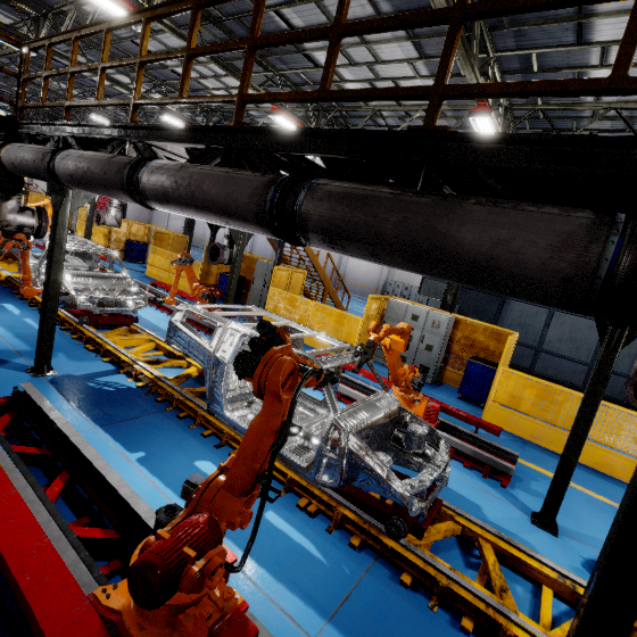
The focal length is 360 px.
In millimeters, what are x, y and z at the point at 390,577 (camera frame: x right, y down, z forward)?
(787, 2802, 4007)

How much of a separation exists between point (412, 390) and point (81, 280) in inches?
323

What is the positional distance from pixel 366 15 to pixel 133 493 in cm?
1123

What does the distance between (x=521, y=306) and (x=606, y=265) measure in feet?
55.1

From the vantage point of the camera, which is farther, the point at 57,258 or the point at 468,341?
the point at 468,341

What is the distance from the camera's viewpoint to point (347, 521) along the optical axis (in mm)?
4560

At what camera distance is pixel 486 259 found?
1799 millimetres

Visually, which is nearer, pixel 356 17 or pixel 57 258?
pixel 57 258

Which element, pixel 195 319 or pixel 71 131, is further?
pixel 195 319

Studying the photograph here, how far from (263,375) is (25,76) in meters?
7.86

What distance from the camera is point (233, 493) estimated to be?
2804mm

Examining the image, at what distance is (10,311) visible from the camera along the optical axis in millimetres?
9029

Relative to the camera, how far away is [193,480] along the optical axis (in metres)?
3.01

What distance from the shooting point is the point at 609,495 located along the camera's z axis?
699 cm

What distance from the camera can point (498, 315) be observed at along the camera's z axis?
16.8 metres

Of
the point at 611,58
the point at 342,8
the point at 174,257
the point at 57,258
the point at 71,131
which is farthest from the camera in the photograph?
the point at 174,257

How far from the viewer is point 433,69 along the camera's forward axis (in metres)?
10.7

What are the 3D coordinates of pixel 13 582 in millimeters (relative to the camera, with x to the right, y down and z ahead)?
(-2087, 1806, 2579)

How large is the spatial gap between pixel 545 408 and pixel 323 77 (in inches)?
345

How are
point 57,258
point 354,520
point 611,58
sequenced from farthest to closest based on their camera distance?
point 611,58, point 57,258, point 354,520

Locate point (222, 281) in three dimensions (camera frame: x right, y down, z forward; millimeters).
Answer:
(-4232, -1650, 16126)

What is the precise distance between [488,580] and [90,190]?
6549 mm

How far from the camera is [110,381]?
6.78 metres
